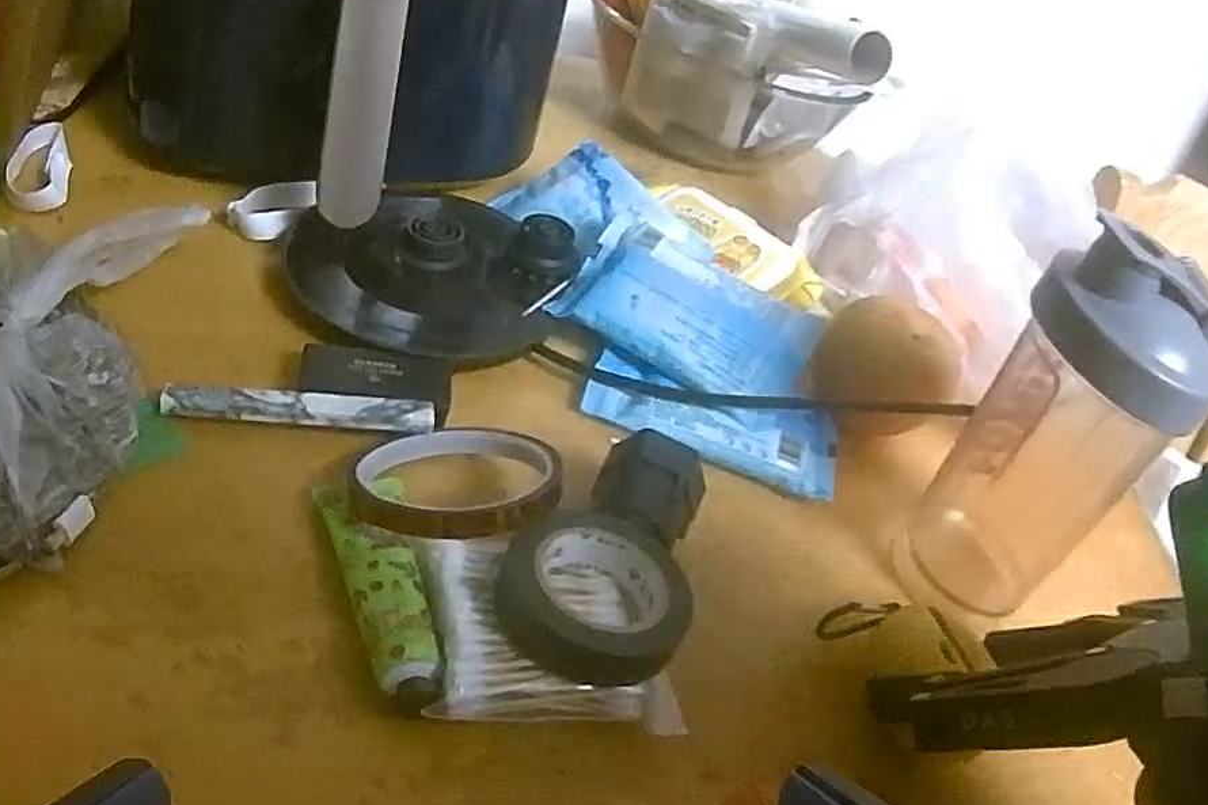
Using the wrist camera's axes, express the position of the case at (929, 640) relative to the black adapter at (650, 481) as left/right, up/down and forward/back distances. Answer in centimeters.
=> 11.2 to the right, 5.7 down, 1.9 forward
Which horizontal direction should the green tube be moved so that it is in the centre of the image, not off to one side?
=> right
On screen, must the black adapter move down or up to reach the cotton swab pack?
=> down
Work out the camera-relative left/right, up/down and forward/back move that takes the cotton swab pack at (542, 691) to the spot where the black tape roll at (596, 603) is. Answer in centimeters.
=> 1.7 to the right, 2.5 up, 1.8 forward
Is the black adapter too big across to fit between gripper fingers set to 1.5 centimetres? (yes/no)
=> Yes
